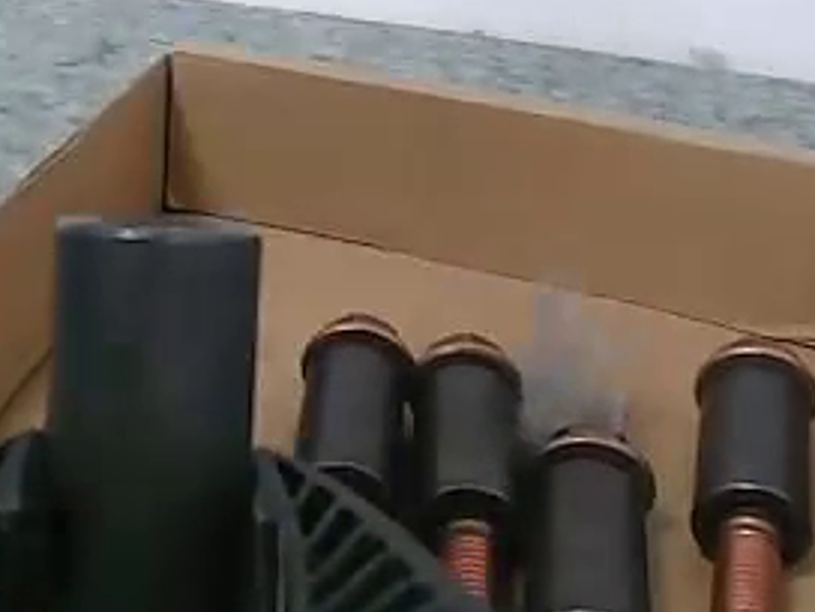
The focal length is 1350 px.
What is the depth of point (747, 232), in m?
0.27
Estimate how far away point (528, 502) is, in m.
0.21
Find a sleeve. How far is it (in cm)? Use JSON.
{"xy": [154, 433], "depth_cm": 11.6}
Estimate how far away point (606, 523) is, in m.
0.20
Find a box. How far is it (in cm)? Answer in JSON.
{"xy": [528, 178], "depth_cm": 28.0}
